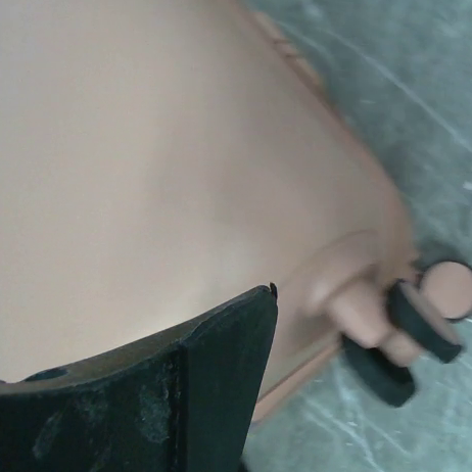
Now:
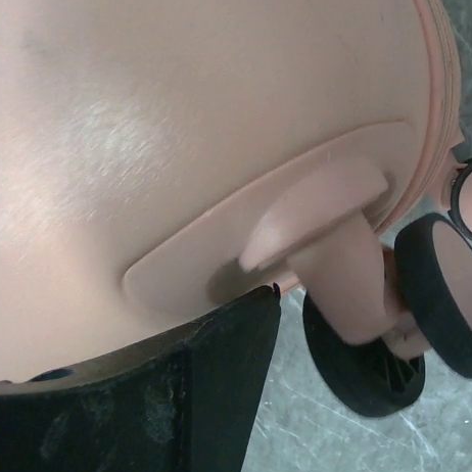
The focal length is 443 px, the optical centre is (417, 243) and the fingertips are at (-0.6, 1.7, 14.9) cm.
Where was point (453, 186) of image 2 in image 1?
[417, 286]
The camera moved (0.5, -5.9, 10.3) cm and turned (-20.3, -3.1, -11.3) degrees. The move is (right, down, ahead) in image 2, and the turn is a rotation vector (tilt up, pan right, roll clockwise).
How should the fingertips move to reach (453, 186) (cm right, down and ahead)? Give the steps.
Match in image 1: (417, 286)
Lens distortion: small
Corrected for the turn = (417, 286) rotated by (20.3, 3.1, 11.3) degrees = (449, 129)
Parallax in y = 129 - 186 = -57 px
Pixels from centre = 129 - 243 = -114 px
Depth = (focal length · move down - pixels from centre · move ahead) / parallax = (443 · (-5.9) - (-114) · 10.3) / (-57) = (-2613.7 - (-1174.2)) / (-57) = -1439.5 / (-57) = 25.3 cm
Right of the camera = (x - centre x) · depth / focal length = (453 - 417) · 25.3 / 443 = 2.1 cm
Down from the camera = (y - centre y) · depth / focal length = (186 - 243) · 25.3 / 443 = -3.3 cm
Offset = (right, down, depth) - fingertips = (2.1, -3.3, 25.3) - (-0.6, 1.7, 14.9) = (2.7, -5.0, 10.4) cm
Between the fingers? no
